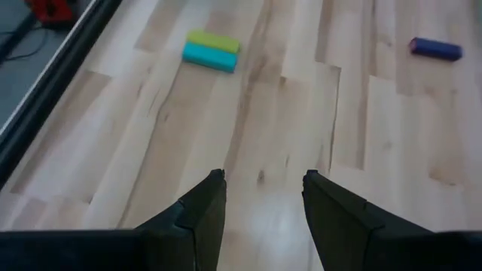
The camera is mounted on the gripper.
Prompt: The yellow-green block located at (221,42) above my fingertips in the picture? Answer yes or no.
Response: yes

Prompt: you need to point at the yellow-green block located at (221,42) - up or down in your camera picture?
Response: up

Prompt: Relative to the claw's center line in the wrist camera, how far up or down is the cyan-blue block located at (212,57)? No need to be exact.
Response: up 4 cm

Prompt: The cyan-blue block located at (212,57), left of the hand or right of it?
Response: left

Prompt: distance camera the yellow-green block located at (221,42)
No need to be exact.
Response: about 35 cm

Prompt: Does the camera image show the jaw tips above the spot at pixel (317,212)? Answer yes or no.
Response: yes

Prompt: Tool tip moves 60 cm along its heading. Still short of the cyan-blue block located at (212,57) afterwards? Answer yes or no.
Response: no

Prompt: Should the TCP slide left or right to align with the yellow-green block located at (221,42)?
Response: left

